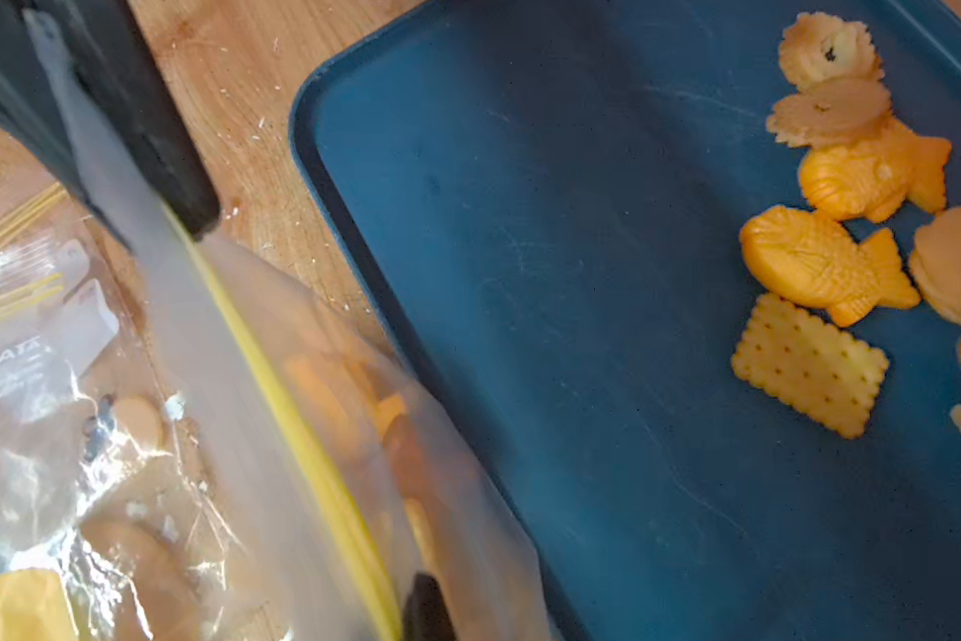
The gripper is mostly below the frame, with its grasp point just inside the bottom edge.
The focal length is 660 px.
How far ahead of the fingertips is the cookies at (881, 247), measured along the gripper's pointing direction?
16.3 centimetres

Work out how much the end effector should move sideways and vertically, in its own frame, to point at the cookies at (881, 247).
18.1 centimetres right; 2.8 centimetres down

